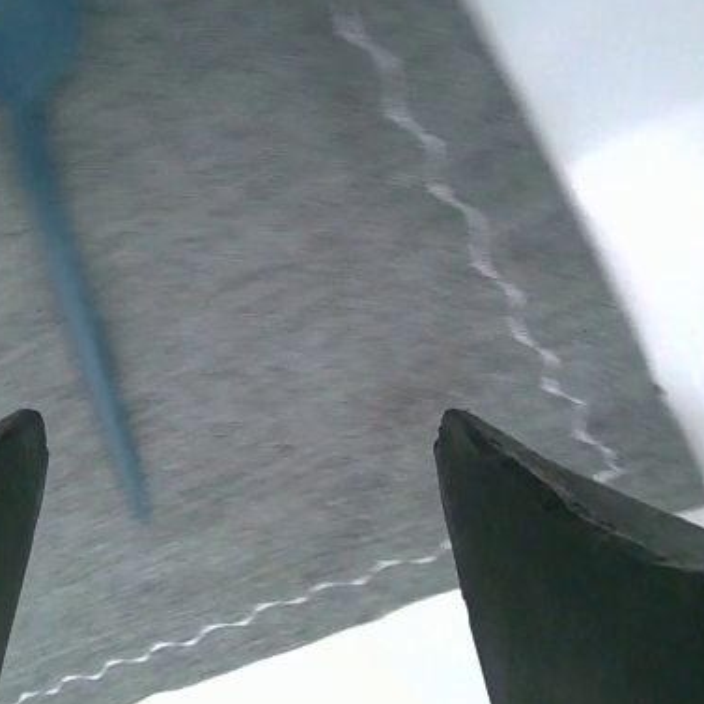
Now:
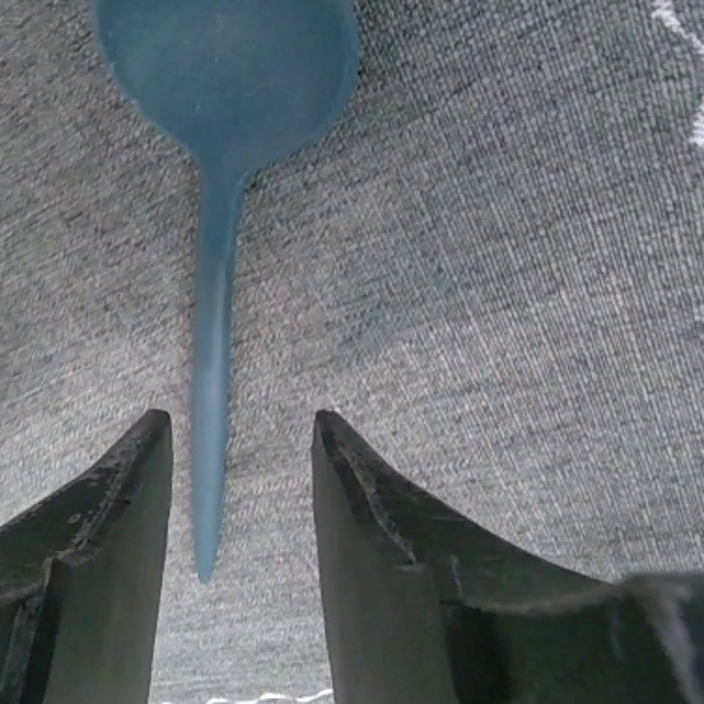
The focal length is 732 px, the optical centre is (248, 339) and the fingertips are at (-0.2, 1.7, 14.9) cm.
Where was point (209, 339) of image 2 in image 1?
[38, 267]
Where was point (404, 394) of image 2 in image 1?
[199, 292]
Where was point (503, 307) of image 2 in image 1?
[253, 198]
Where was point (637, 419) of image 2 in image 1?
[384, 286]
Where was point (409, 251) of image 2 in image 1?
[169, 158]
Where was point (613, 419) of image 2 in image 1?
[367, 289]
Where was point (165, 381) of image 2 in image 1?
[7, 311]
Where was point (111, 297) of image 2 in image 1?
out of view
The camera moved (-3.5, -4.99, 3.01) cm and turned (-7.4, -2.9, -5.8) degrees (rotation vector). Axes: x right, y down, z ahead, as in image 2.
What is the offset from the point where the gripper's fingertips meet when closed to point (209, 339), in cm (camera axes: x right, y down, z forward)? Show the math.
Same point in image 1: (38, 267)
Lens distortion: small
Corrected for the turn = (38, 267) rotated by (7.4, 2.9, 5.8) degrees = (86, 152)
Disparity in y = 152 - 339 = -187 px
Pixels from centre = 152 - 339 = -187 px
Depth = (focal length * move down - pixels from centre * move ahead) / disparity = (732 * (-4.99) - (-187) * 3.01) / (-187) = (-3652.68 - (-562.87)) / (-187) = -3089.81 / (-187) = 16.5 cm
Right of the camera = (x - centre x) * depth / focal length = (209 - 248) * 16.5 / 732 = -0.9 cm
Down from the camera = (y - centre y) * depth / focal length = (339 - 339) * 16.5 / 732 = 0.0 cm
From the fingertips = (right, down, depth) - fingertips = (-0.9, 0.0, 16.5) - (-0.2, 1.7, 14.9) = (-0.7, -1.7, 1.6) cm
Between the fingers? no
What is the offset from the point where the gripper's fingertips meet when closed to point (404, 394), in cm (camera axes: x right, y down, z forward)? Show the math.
Same point in image 1: (199, 292)
Lens distortion: small
Corrected for the turn = (199, 292) rotated by (7.4, 2.9, 5.8) degrees = (245, 193)
Disparity in y = 193 - 394 = -201 px
Pixels from centre = 193 - 339 = -146 px
Depth = (focal length * move down - pixels from centre * move ahead) / disparity = (732 * (-4.99) - (-146) * 3.01) / (-201) = (-3652.68 - (-439.46)) / (-201) = -3213.22 / (-201) = 16.0 cm
Right of the camera = (x - centre x) * depth / focal length = (404 - 248) * 16.0 / 732 = 3.4 cm
Down from the camera = (y - centre y) * depth / focal length = (394 - 339) * 16.0 / 732 = 1.2 cm
From the fingertips = (right, down, depth) - fingertips = (3.4, 1.2, 16.0) - (-0.2, 1.7, 14.9) = (3.6, -0.5, 1.1) cm
Between the fingers? maybe
